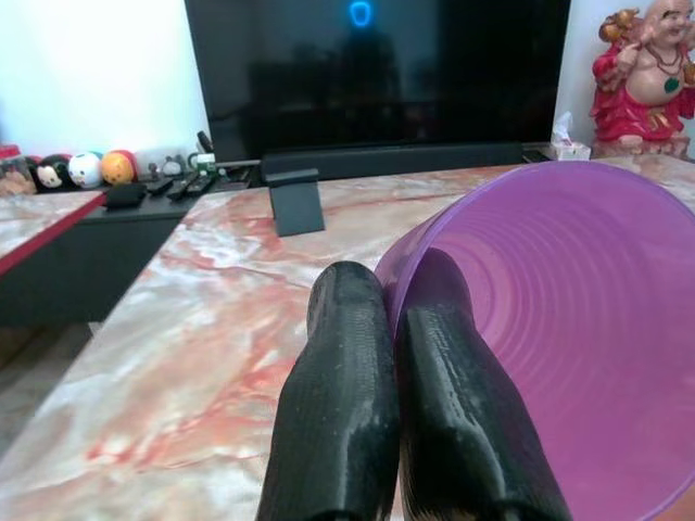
**the camera and the cup located at (566, 327) less than 30 cm apart?
(a) No (b) Yes**
b

**the camera and pixel (485, 190) less than 6 cm apart?
(a) Yes (b) No**
b

**the camera and pixel (197, 290) less than 110 cm apart?
(a) No (b) Yes**
b

**the camera and pixel (130, 384) less than 50 cm apart?
(a) Yes (b) No**
a

